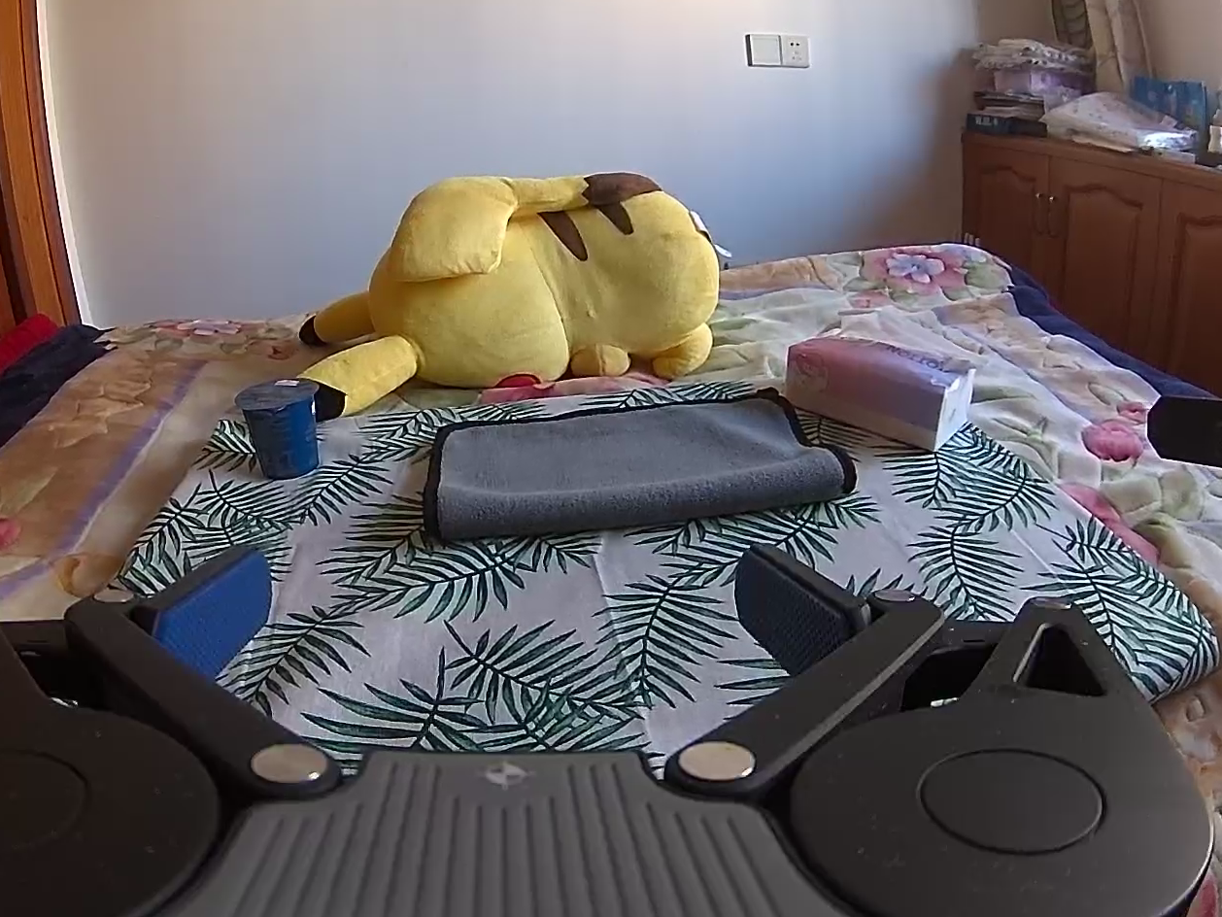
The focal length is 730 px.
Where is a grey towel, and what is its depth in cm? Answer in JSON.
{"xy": [671, 462], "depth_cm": 52.1}
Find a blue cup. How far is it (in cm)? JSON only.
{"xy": [277, 409], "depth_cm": 53.8}
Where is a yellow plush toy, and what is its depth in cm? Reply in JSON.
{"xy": [498, 278], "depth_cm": 73.4}
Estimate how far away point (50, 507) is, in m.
0.520
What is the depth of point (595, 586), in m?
0.404
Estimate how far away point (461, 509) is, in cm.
45.6
